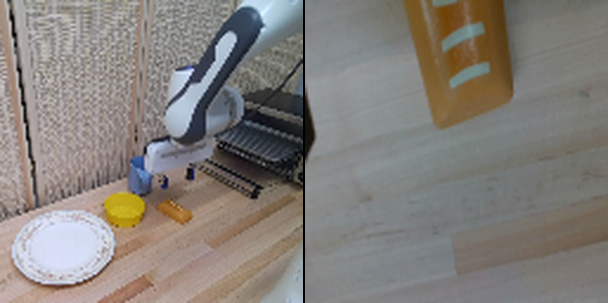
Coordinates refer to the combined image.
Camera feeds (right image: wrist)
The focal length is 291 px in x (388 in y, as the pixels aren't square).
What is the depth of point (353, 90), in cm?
16.8
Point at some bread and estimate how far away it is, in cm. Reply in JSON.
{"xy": [462, 57], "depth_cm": 13.8}
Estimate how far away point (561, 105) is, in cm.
18.0
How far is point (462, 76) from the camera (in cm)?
14.2
